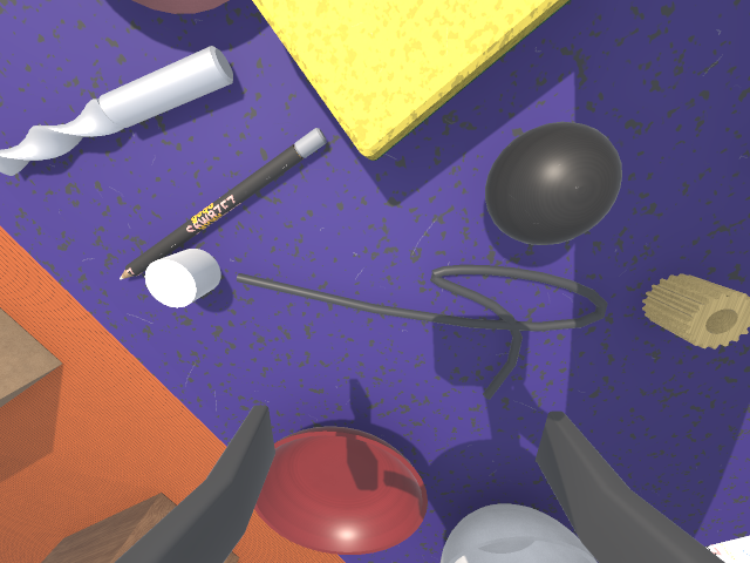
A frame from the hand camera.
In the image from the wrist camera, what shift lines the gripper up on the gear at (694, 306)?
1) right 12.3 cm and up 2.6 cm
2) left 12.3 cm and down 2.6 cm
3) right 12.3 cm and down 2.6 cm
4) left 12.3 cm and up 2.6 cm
1) right 12.3 cm and up 2.6 cm
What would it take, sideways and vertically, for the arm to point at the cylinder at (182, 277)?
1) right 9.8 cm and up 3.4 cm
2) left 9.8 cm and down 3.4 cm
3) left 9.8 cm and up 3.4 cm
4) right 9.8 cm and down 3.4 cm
3) left 9.8 cm and up 3.4 cm
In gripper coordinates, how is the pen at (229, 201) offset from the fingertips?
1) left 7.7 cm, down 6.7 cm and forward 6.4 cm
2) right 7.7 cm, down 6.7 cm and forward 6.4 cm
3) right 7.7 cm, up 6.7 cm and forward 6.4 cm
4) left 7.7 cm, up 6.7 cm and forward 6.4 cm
4) left 7.7 cm, up 6.7 cm and forward 6.4 cm
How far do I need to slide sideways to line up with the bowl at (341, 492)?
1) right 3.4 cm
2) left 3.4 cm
2) left 3.4 cm
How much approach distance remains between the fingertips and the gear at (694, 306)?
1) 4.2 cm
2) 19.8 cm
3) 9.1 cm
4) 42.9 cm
1) 4.2 cm
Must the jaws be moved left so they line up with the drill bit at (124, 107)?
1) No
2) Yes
2) Yes
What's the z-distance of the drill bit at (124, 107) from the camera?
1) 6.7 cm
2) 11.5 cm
2) 11.5 cm
